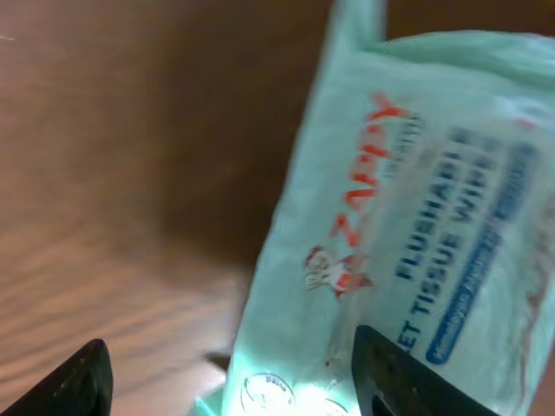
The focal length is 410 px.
How far apart are the fingertips and the packet, in cm? Tell me briefly.
approx 6.5 cm
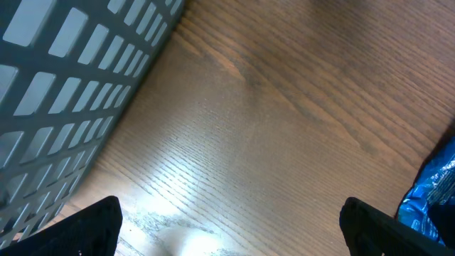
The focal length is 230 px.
How far apart are the fingertips and the blue packet, in cm? Tell me briefly.
approx 30.1 cm
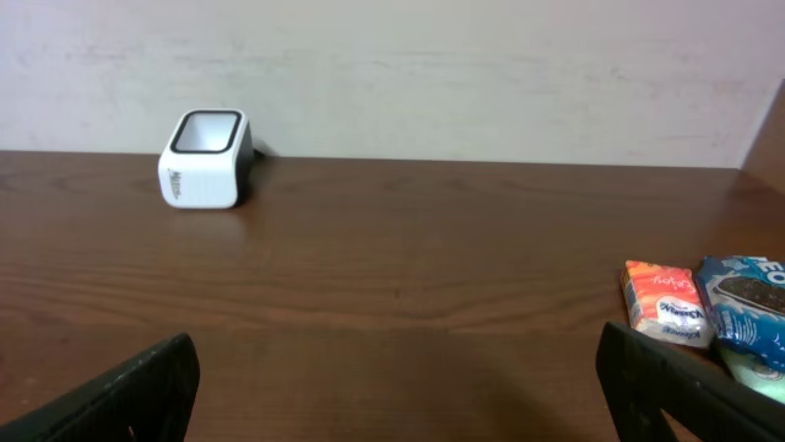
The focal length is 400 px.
How far apart are the fingertips and the white box scanner, in cm? Tell me briefly.
approx 41.6 cm
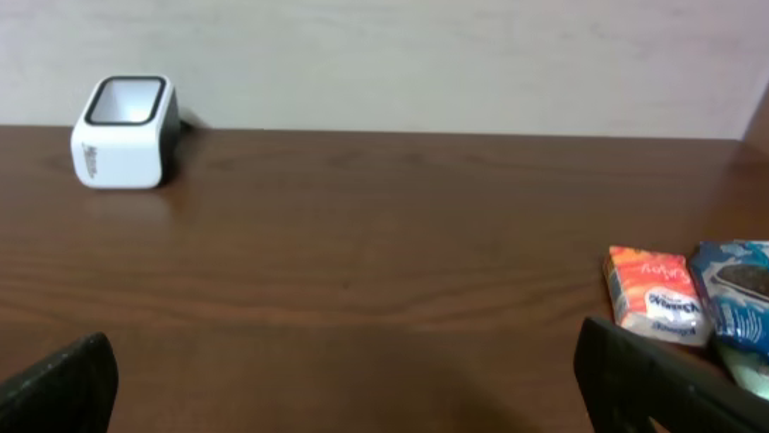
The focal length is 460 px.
How far apart are the fingertips and the blue packet, in cm? Tell me briefly.
approx 34.2 cm
